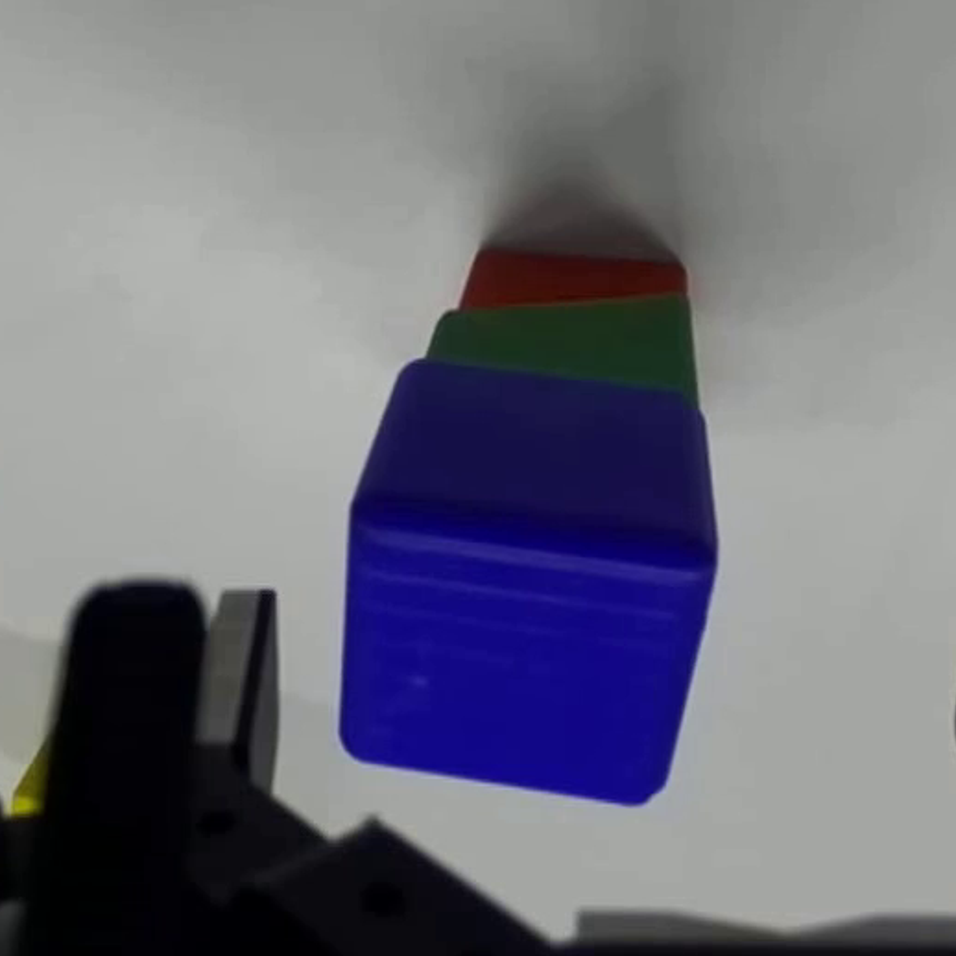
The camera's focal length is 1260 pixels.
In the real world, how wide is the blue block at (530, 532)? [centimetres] 4.9
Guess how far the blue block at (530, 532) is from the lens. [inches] 6.7
